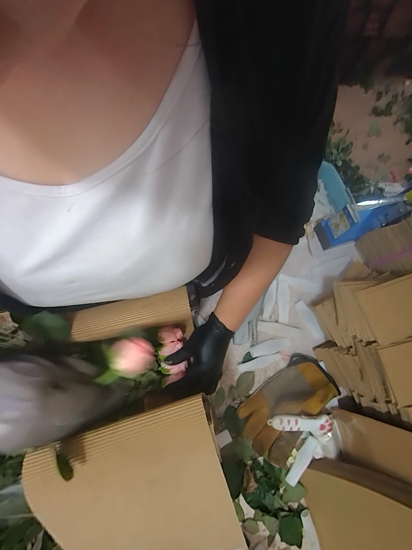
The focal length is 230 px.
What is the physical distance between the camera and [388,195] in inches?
70.48

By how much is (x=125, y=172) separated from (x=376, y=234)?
1.702 feet

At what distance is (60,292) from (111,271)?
58 mm

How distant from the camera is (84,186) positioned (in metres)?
0.172

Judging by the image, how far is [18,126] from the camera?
151 mm

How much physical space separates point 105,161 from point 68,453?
31.0cm

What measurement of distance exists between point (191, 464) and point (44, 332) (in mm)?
242

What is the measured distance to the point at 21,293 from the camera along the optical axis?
0.708ft

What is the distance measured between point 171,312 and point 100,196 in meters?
0.185

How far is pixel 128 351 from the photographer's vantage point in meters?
0.256

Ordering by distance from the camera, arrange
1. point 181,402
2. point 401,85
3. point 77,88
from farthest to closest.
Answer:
point 401,85
point 181,402
point 77,88

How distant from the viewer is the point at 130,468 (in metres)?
0.269

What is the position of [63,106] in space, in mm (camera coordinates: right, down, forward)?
(-90, -106, 148)

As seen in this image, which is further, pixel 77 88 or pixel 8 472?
pixel 8 472

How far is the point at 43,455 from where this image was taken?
261 millimetres

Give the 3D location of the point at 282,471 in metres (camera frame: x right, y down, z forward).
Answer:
(0.143, 0.365, 0.434)

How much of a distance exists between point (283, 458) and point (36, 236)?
19.21 inches

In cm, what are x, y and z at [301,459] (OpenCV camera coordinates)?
(17.0, 33.0, 41.8)

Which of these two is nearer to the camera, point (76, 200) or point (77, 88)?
point (77, 88)

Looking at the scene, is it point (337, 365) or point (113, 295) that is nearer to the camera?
point (113, 295)

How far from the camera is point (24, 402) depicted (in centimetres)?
21.7

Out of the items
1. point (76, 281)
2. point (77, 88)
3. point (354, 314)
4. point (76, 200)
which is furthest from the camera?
point (354, 314)

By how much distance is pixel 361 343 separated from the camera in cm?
38.6
